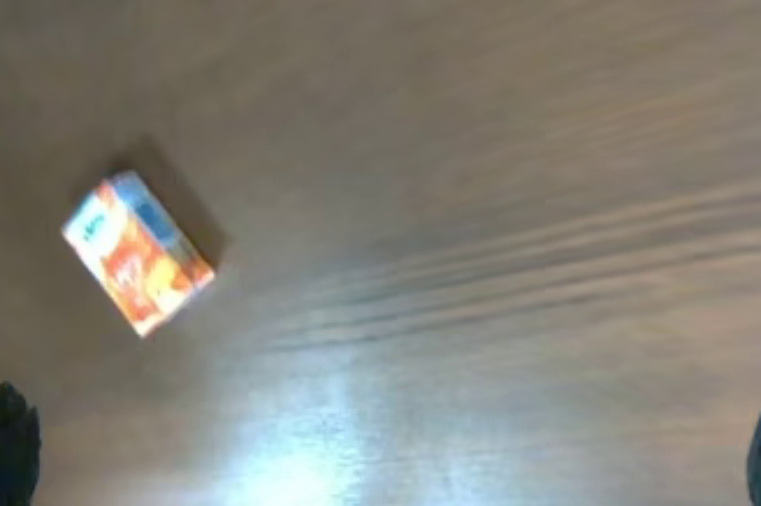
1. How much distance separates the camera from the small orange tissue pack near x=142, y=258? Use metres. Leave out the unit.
0.405
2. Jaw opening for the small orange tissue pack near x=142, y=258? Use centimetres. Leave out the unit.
7.8
